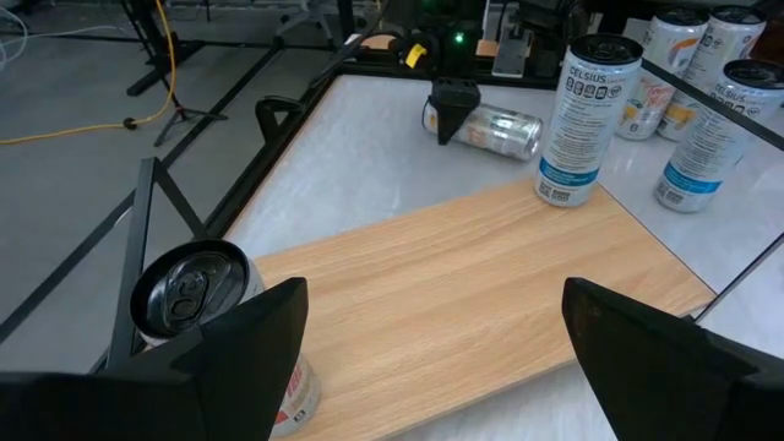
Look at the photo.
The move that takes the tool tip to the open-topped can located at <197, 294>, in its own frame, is 10.2 centimeters left, 3.7 centimeters down and 6.4 centimeters forward.
